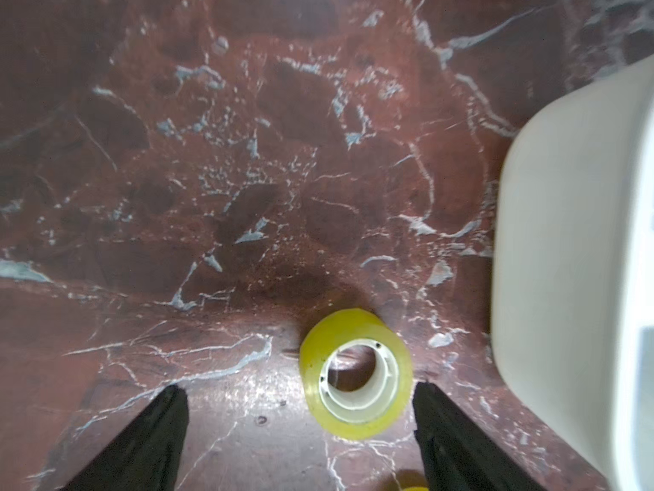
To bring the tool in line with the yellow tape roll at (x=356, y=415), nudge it right.
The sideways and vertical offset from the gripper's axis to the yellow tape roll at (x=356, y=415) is 2.4 cm to the right and 3.4 cm down.
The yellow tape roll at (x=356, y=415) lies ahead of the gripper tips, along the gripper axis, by 1.6 cm.
